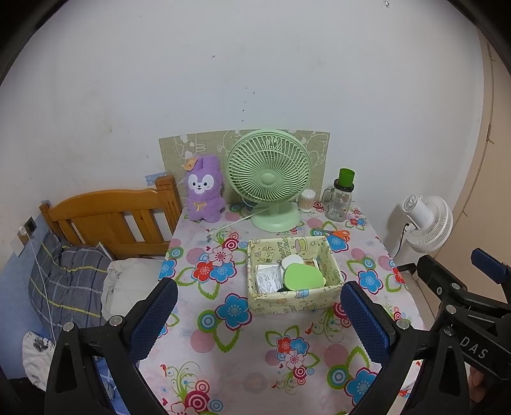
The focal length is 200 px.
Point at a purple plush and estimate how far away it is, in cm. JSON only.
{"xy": [203, 190], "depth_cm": 61.5}
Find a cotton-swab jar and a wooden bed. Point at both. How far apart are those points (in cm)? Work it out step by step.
Cotton-swab jar: at (307, 199), depth: about 68.1 cm
Wooden bed: at (109, 220), depth: about 72.0 cm
Gap in the image plane: about 86.7 cm
Depth gap = 72.0 - 68.1 = 3.9 cm
Straight-line distance = sqrt(gap in the image plane^2 + depth gap^2) = sqrt(86.7^2 + 3.9^2) = 86.8 cm
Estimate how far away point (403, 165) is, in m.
0.686
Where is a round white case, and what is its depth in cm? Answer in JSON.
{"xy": [291, 261], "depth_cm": 46.8}
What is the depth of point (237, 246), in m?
0.585
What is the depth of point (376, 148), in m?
0.643
